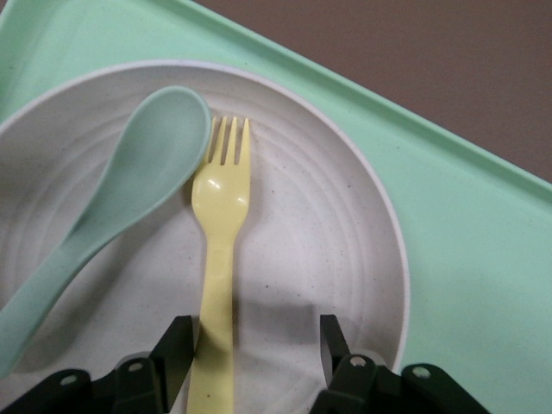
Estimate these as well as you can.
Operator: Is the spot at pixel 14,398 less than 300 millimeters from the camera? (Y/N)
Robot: Y
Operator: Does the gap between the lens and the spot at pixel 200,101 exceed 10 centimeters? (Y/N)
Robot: Y
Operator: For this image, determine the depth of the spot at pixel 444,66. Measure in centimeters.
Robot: 17.2 centimeters
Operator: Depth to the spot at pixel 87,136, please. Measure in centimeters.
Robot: 14.6 centimeters
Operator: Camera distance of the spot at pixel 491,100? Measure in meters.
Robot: 0.173 meters
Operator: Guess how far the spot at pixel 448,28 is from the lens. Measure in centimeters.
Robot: 17.2 centimeters
